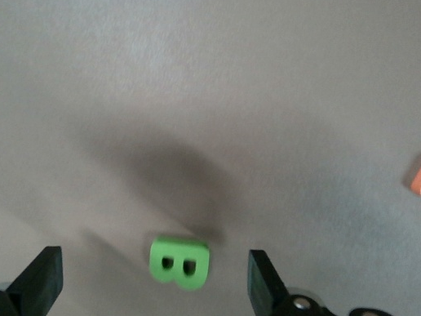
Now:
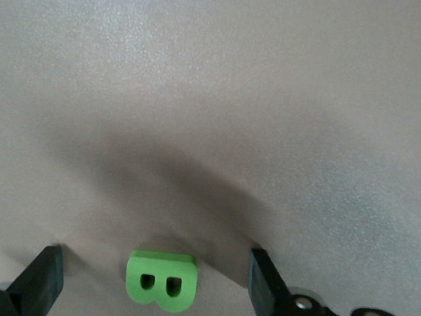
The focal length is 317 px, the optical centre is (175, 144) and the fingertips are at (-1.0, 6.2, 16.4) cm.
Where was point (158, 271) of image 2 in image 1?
[176, 254]
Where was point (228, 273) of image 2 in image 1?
[235, 256]
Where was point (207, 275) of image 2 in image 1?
[218, 258]
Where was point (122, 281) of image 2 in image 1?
[146, 263]
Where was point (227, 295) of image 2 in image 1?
[234, 276]
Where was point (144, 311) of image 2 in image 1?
[164, 289]
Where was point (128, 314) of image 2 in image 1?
[151, 290]
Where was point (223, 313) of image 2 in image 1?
[231, 292]
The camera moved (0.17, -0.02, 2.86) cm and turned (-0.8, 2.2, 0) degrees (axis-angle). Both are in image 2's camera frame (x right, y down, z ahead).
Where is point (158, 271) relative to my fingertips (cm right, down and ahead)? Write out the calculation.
Match in image 1: (176, 254)
Lens distortion: small
Without the rotation = (176, 254) rotated by (0.8, -2.2, 0) degrees = (164, 249)
Disparity in y = 249 − 271 = -22 px
Pixels from centre = 249 − 144 = 105 px
Depth = (focal length × move down − pixels from centre × move ahead) / disparity = (317 × (-0.02) − 105 × 2.86) / (-22) = (-6.34 − 300.3) / (-22) = -306.64 / (-22) = 13.9 cm
Right of the camera = (x − centre x) × depth / focal length = (158 − 175) × 13.9 / 317 = -0.7 cm
Down from the camera = (y − centre y) × depth / focal length = (271 − 144) × 13.9 / 317 = 5.6 cm
Offset = (right, down, depth) − fingertips = (-0.7, 5.6, 13.9) − (-1.0, 6.2, 16.4) = (0.3, -0.6, -2.5) cm
Is that point where the fingertips would close? yes
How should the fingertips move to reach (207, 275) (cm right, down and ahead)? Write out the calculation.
Match in image 1: (218, 258)
Lens distortion: small
Without the rotation = (218, 258) rotated by (0.8, -2.2, 0) degrees = (205, 253)
Disparity in y = 253 − 275 = -22 px
Pixels from centre = 253 − 144 = 109 px
Depth = (focal length × move down − pixels from centre × move ahead) / disparity = (317 × (-0.02) − 109 × 2.86) / (-22) = (-6.34 − 311.74) / (-22) = -318.08 / (-22) = 14.5 cm
Right of the camera = (x − centre x) × depth / focal length = (207 − 175) × 14.5 / 317 = 1.5 cm
Down from the camera = (y − centre y) × depth / focal length = (275 − 144) × 14.5 / 317 = 6.0 cm
Offset = (right, down, depth) − fingertips = (1.5, 6.0, 14.5) − (-1.0, 6.2, 16.4) = (2.5, -0.2, -1.9) cm
Is that point where the fingertips would close? maybe
